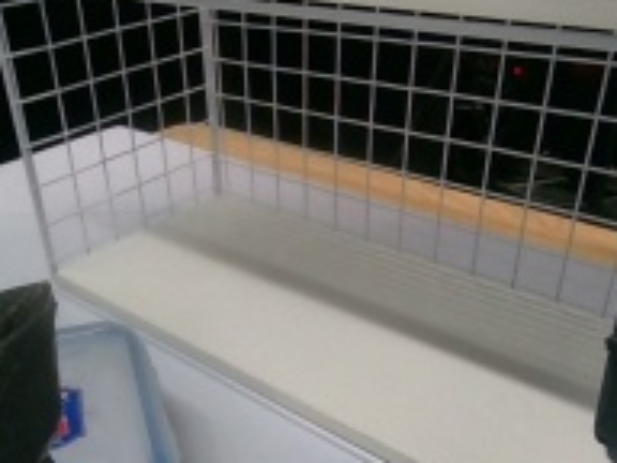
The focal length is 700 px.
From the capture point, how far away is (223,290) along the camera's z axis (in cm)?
41.5

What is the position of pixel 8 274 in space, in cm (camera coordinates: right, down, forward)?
(-20.5, 2.9, 46.1)

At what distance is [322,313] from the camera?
393 mm

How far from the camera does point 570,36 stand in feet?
0.70

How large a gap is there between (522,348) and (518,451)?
7.5 centimetres

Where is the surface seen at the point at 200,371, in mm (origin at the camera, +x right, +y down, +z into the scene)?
(-58, 75, 366)

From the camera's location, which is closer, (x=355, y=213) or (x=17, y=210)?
(x=355, y=213)

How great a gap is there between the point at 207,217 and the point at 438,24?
0.975 feet

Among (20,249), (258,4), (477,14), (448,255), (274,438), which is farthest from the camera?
(20,249)

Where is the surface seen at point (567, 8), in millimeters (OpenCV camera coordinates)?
(73, -63, 210)

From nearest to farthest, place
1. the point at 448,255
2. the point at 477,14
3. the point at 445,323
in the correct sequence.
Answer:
1. the point at 477,14
2. the point at 445,323
3. the point at 448,255

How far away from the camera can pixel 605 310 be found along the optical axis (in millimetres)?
388

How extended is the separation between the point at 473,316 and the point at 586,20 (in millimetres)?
209

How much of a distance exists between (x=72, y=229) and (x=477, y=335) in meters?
0.30

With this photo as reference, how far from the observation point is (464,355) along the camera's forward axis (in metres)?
0.36

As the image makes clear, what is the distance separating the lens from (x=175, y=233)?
48.3 cm

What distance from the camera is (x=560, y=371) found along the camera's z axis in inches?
13.57

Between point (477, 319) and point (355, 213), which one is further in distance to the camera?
point (355, 213)

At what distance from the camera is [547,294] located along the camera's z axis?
404mm

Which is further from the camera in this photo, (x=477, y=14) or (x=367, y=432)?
(x=367, y=432)

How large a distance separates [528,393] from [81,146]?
1.690 ft

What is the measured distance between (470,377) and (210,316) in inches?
5.70

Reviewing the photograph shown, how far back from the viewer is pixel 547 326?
378mm
